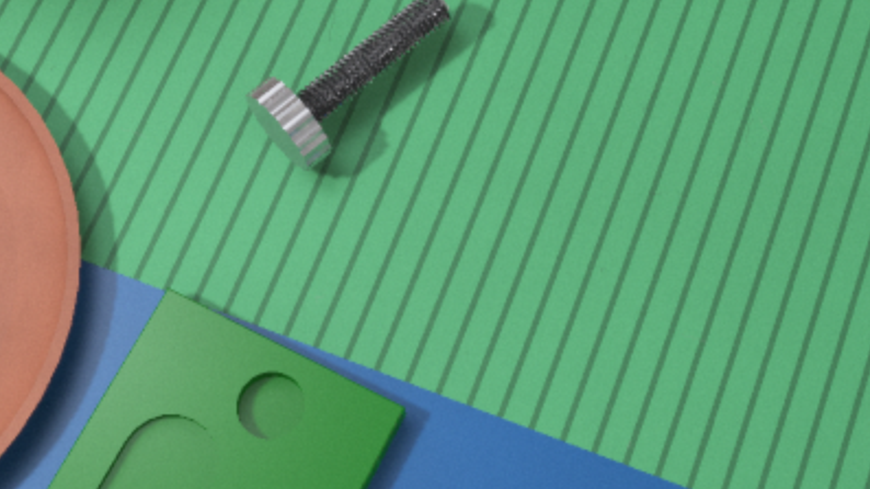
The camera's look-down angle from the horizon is 72 degrees.
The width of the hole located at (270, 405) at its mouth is 1.9 centimeters.
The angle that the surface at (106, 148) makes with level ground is 0 degrees.
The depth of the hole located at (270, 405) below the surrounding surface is 0.6 centimeters.
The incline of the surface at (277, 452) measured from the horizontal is 0 degrees.
